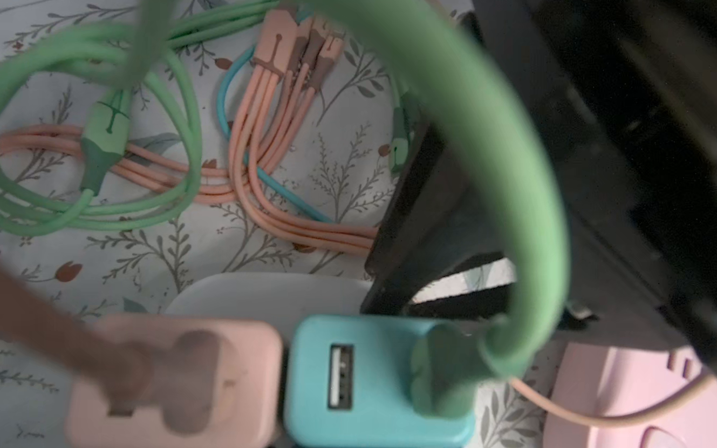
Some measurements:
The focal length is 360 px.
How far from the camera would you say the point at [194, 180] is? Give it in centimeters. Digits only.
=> 16.1
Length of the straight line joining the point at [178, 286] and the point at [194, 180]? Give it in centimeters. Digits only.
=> 4.4
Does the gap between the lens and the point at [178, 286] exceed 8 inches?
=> Nope.
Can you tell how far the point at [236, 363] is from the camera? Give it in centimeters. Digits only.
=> 7.3
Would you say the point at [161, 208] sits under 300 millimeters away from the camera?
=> Yep.
